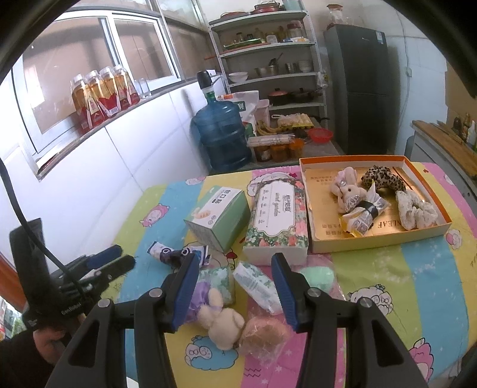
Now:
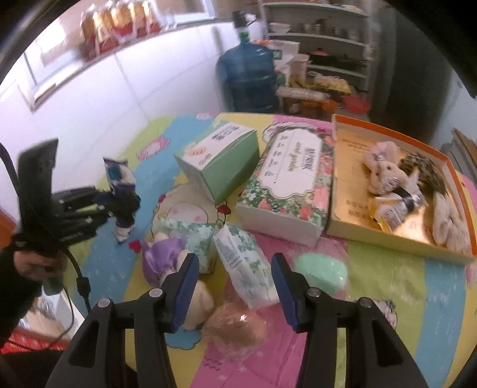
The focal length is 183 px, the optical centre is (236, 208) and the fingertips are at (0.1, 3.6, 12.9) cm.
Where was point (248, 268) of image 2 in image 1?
[263, 286]
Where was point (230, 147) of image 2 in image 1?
[228, 207]
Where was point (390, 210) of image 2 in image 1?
[357, 221]
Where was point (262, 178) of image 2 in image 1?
[257, 225]
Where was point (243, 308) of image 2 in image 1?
[266, 315]
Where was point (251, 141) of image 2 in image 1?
[242, 199]
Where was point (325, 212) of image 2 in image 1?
[306, 237]
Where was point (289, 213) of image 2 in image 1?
[281, 244]
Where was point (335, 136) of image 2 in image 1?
[304, 177]
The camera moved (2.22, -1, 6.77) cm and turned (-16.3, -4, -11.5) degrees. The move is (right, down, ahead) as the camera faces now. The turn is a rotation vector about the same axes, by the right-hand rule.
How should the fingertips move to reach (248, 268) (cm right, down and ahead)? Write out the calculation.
In image 1: (263, 286)
Lens distortion: too large to triangulate
Depth ~ 13.5 cm
Right of the camera ~ 0.9 cm
Down from the camera ~ 4.6 cm
From the fingertips = (right, down, depth) - fingertips = (0.9, 4.6, 13.5) - (0.1, 3.6, 12.9) = (0.8, 1.0, 0.6) cm
Is that point where the fingertips would close? maybe
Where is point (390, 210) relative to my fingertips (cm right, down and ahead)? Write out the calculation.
In image 1: (357, 221)
Lens distortion: too large to triangulate
Depth ~ 15.5 cm
Right of the camera ~ 17.6 cm
Down from the camera ~ 0.3 cm
From the fingertips = (right, down, depth) - fingertips = (17.6, 0.3, 15.5) - (0.1, 3.6, 12.9) = (17.5, -3.3, 2.6) cm
Is that point where the fingertips would close? no
